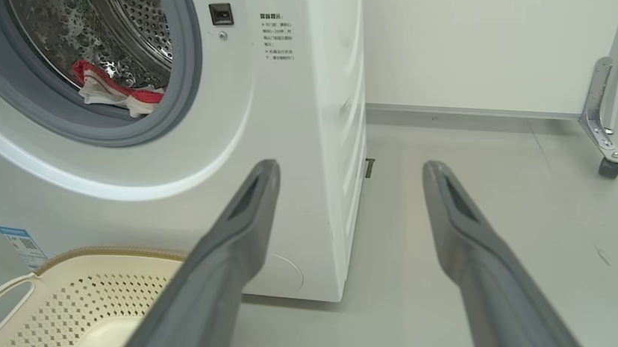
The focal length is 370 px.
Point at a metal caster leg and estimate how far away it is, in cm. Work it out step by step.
Location: (590, 120)
Endpoints: (593, 74), (607, 177)
Apparent size = sqrt((607 - 593)^2 + (177 - 74)^2) = 104 px
Physical size ≈ 25.2 cm
Distance = focal length * physical size / apparent size = 370 * 25.2 / 104 = 89.7 cm
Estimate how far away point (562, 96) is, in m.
0.913
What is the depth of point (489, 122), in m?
1.081
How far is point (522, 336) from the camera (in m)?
0.063
